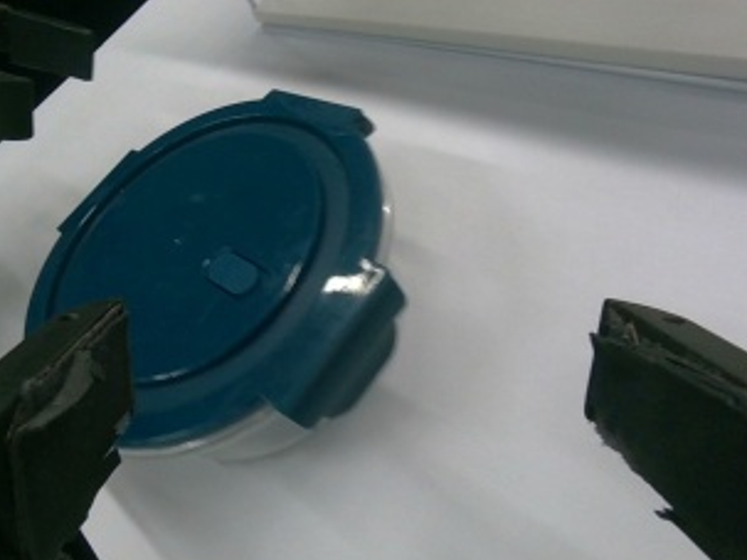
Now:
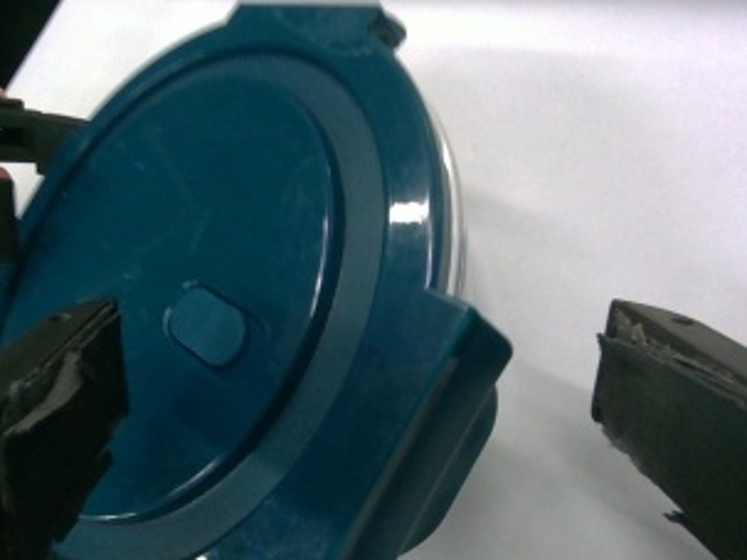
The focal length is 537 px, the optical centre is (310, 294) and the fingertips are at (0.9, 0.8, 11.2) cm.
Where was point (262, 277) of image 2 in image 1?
[271, 248]
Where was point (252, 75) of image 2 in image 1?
[274, 135]
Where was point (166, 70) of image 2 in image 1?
[215, 121]
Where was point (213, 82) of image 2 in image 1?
[247, 135]
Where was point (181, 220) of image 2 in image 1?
[221, 216]
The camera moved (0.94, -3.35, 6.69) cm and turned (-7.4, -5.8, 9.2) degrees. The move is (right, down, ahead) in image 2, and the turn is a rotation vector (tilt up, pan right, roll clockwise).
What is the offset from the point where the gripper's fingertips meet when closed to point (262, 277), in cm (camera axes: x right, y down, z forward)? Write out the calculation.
Match in image 1: (271, 248)
Lens distortion: small
Corrected for the turn = (271, 248) rotated by (7.4, 5.8, -9.2) degrees = (312, 180)
Disparity in y = 180 - 277 = -97 px
Pixels from centre = 180 - 294 = -114 px
Depth = (focal length × move down - pixels from centre × move ahead) / disparity = (537 × (-3.35) - (-114) × 6.69) / (-97) = (-1798.95 - (-762.66)) / (-97) = -1036.29 / (-97) = 10.7 cm
Right of the camera = (x - centre x) × depth / focal length = (262 - 310) × 10.7 / 537 = -1.0 cm
Down from the camera = (y - centre y) × depth / focal length = (277 - 294) × 10.7 / 537 = -0.3 cm
Offset = (right, down, depth) - fingertips = (-1.0, -0.3, 10.7) - (0.9, 0.8, 11.2) = (-1.9, -1.1, -0.5) cm
Would the fingertips close on that exact spot? maybe
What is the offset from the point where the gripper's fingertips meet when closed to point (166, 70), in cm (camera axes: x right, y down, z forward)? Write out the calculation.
Match in image 1: (215, 121)
Lens distortion: small
Corrected for the turn = (215, 121) rotated by (7.4, 5.8, -9.2) degrees = (234, 58)
Disparity in x = 234 - 166 = 68 px
Pixels from centre = 234 - 310 = -76 px
Depth = (focal length × move right - pixels from centre × move ahead) / disparity = (537 × 0.94 - (-76) × 6.69) / 68 = (504.78 - (-508.44)) / 68 = 1013.22 / 68 = 14.9 cm
Right of the camera = (x - centre x) × depth / focal length = (166 - 310) × 14.9 / 537 = -4.0 cm
Down from the camera = (y - centre y) × depth / focal length = (70 - 294) × 14.9 / 537 = -6.2 cm
Offset = (right, down, depth) - fingertips = (-4.0, -6.2, 14.9) - (0.9, 0.8, 11.2) = (-4.9, -7.0, 3.7) cm
Would the fingertips close on that exact spot? no
